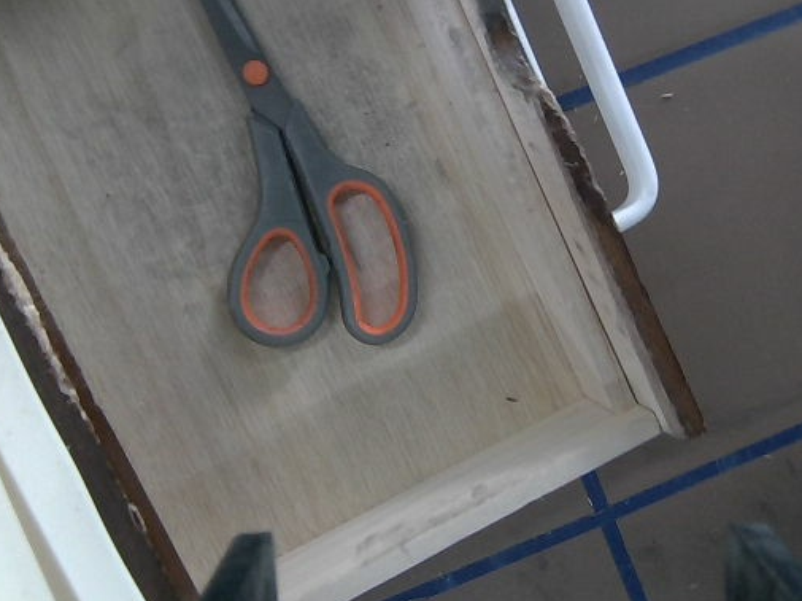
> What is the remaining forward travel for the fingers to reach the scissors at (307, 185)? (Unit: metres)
0.143 m
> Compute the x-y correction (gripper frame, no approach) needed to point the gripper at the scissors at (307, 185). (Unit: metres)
Left: 0.066 m, up: 0.081 m
